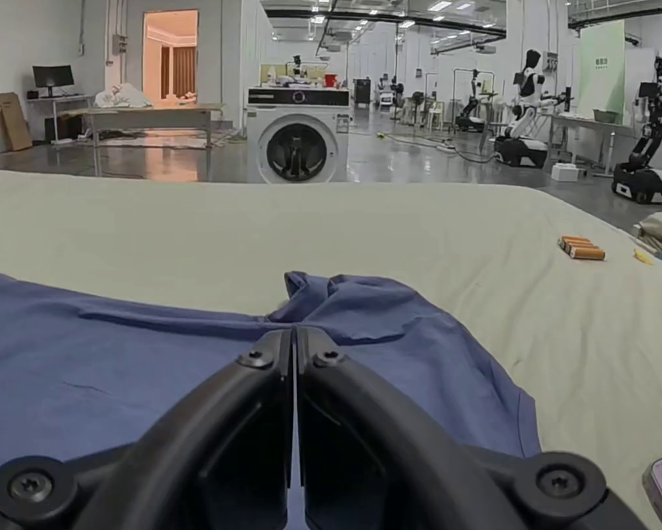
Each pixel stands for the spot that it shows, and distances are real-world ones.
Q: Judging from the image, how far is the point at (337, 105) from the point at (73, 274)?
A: ~1.77 m
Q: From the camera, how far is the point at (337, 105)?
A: ~1.94 m
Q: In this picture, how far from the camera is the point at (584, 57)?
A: ~4.15 m
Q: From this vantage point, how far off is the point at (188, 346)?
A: ~0.39 m
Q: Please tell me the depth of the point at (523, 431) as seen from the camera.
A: ~0.29 m
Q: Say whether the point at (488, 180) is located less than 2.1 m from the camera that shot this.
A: No
